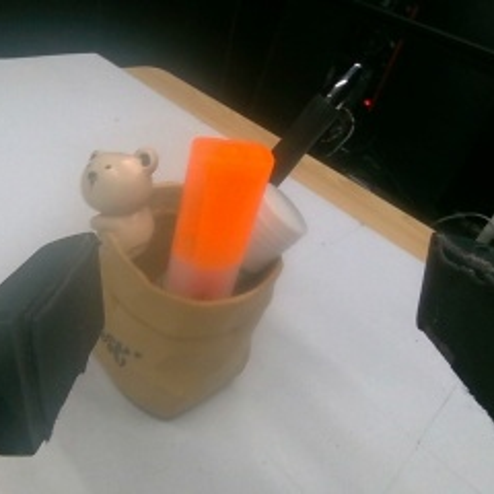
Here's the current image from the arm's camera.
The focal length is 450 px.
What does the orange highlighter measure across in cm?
2.3 centimetres
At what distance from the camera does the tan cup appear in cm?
16.8 centimetres
